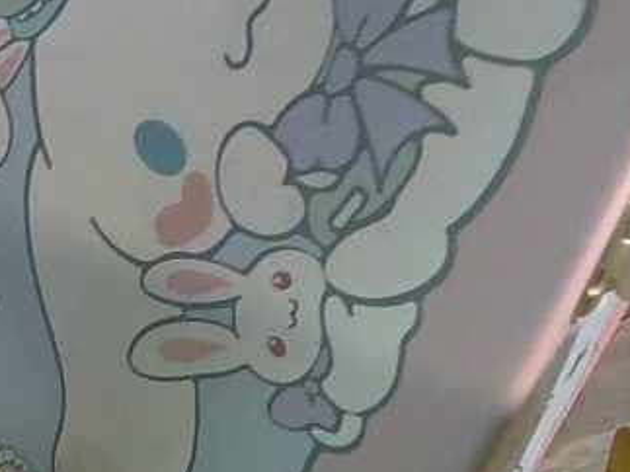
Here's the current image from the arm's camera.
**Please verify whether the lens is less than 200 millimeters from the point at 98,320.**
Yes

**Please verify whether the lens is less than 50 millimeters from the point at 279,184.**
No

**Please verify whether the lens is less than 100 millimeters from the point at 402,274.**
Yes

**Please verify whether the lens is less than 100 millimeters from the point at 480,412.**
Yes

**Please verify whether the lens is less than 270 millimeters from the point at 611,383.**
Yes

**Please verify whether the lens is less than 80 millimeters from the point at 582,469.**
No

